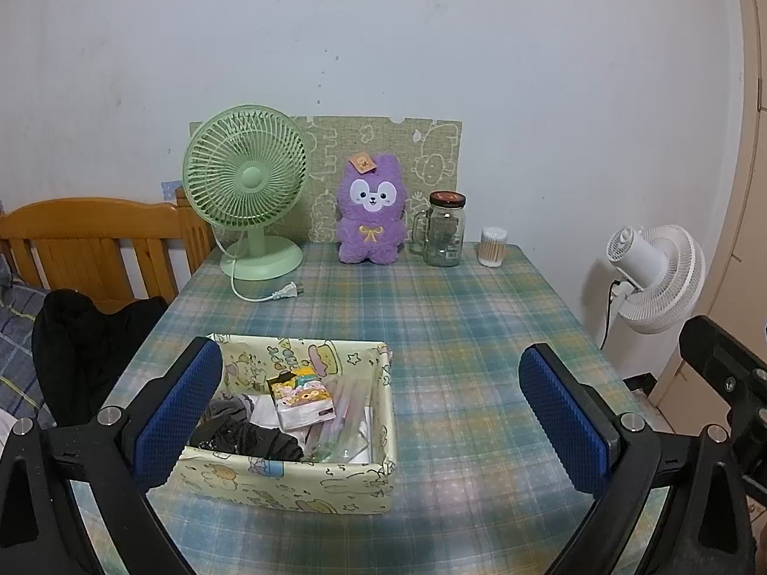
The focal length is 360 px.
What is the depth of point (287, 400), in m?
0.296
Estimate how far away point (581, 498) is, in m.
0.246
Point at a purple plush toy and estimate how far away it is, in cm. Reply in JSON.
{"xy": [370, 215], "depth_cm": 69.3}
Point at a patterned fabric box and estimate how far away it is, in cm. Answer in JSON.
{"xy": [306, 478], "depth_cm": 22.1}
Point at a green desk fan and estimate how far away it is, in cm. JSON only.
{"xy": [247, 191], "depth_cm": 54.5}
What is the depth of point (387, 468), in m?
0.224
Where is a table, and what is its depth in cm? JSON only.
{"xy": [468, 355], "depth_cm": 47.4}
